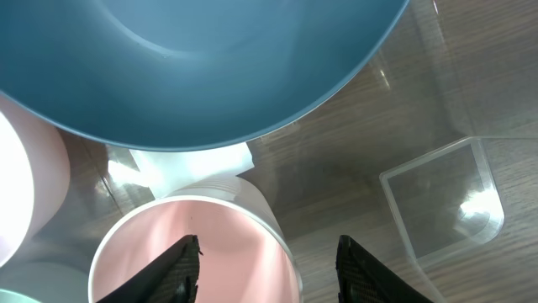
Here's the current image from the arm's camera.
am I lined up on the light blue bowl @ (155, 75) to within 0.03 m
No.
Distance the end effector must still advance to come level with the light blue bowl @ (155, 75)?
0.080 m.
